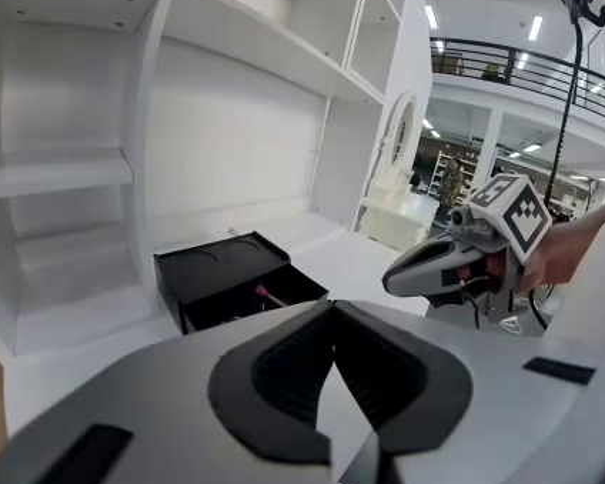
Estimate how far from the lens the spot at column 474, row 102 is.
approximately 99.2 in
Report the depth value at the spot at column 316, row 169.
approximately 34.8 in
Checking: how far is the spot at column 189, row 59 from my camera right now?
approximately 14.2 in
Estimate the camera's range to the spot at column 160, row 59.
approximately 12.7 in
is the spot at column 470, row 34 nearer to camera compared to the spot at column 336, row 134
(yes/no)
no
